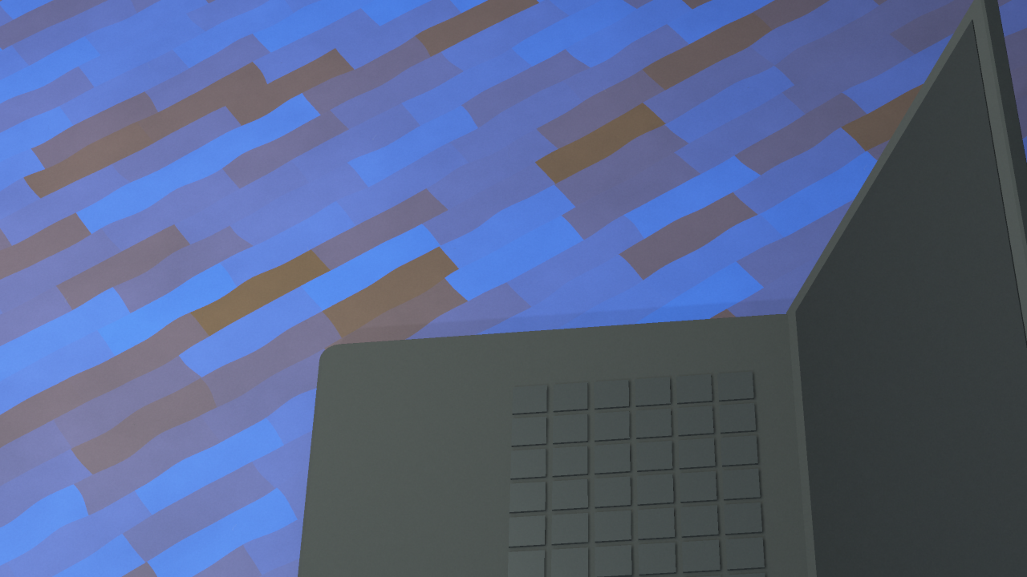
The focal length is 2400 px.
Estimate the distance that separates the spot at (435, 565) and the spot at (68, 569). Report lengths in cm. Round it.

17 cm

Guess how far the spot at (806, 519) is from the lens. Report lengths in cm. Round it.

104 cm

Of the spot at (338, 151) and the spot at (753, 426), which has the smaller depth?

the spot at (753, 426)

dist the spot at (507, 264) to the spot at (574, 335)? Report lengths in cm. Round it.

7 cm

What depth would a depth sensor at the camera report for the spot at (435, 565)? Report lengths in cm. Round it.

105 cm

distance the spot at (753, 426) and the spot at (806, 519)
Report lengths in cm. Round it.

6 cm

